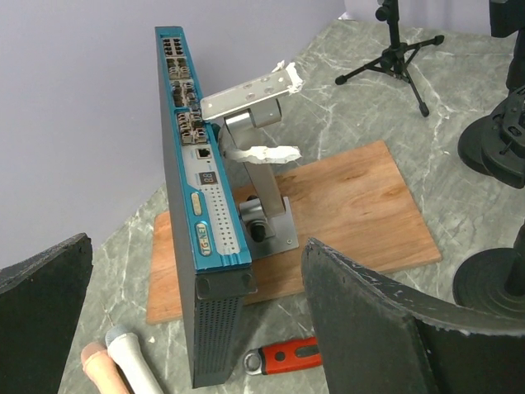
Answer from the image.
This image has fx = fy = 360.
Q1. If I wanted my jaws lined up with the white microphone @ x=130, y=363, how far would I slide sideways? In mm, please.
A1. left: 113 millimetres

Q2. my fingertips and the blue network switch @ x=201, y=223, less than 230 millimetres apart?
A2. yes

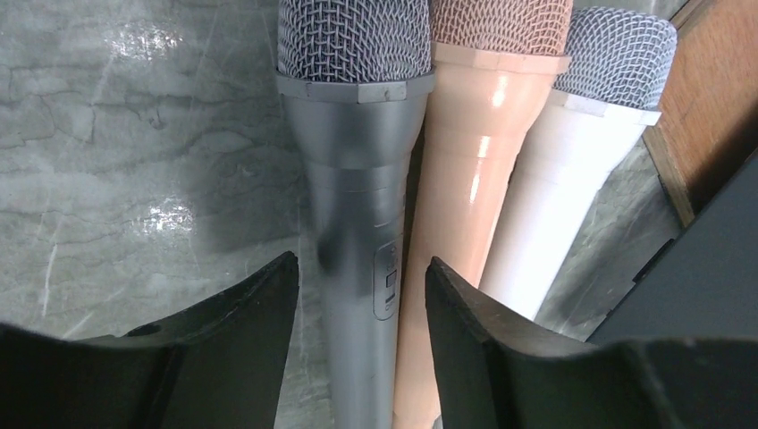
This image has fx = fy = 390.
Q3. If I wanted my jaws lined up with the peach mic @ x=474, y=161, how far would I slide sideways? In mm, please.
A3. right: 39 millimetres

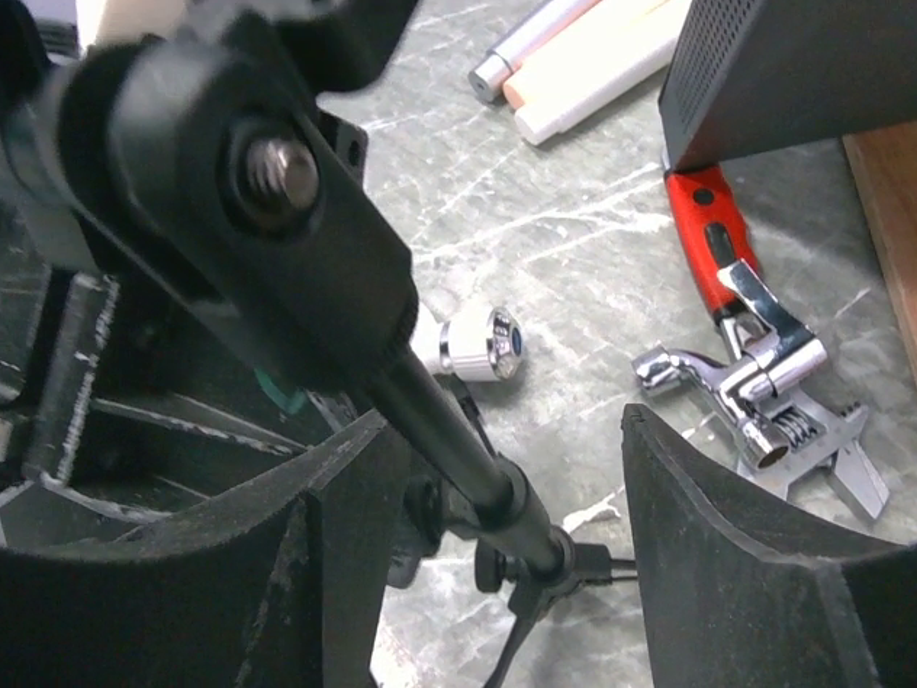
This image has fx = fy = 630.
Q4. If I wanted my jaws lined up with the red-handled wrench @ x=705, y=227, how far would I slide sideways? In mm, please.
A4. right: 100 millimetres

